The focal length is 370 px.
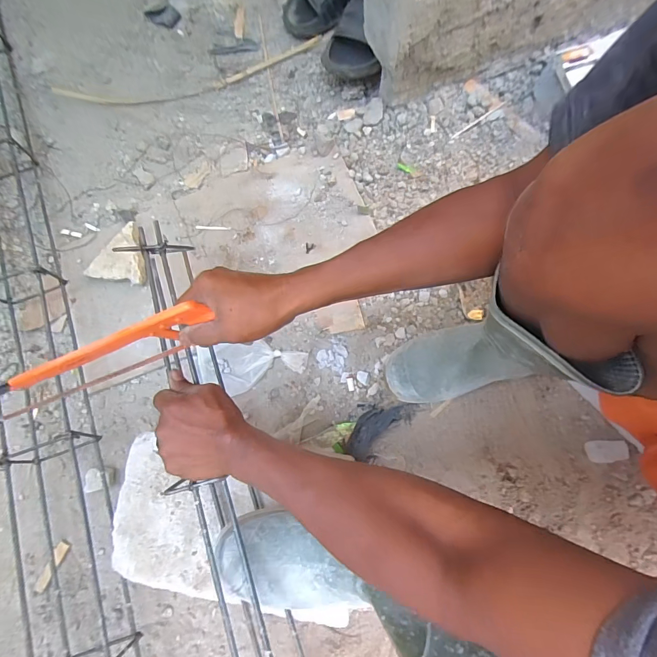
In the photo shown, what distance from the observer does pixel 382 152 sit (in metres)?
0.72

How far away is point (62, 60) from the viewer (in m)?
0.80

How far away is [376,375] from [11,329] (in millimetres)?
668

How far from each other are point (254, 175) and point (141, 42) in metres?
0.43

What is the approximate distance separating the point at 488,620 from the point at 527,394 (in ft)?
1.45

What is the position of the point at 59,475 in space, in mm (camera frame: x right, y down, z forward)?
(-453, 246, 622)

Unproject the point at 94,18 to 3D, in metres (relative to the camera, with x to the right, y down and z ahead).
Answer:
(-0.513, -0.678, 0.809)

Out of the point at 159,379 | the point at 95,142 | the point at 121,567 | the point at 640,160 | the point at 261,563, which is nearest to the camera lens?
the point at 640,160

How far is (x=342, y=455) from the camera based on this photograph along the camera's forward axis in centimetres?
57.0

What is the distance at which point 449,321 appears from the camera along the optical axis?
0.61 metres

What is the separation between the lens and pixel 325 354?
628 mm

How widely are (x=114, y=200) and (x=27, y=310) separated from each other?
10.42 inches

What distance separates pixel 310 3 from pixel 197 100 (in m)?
0.31

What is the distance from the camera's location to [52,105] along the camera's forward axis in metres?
0.79

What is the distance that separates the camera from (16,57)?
81.5cm

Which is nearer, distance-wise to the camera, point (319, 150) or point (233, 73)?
point (319, 150)

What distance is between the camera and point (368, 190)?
69.5 centimetres

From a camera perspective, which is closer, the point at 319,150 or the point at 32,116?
the point at 319,150

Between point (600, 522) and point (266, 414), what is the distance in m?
0.50

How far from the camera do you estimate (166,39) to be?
819mm

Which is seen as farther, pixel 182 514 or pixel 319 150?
pixel 319 150

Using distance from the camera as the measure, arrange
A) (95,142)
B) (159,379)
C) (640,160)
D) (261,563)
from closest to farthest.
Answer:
(640,160), (261,563), (159,379), (95,142)

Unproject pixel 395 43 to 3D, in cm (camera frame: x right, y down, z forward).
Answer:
(10.3, -43.5, 56.5)
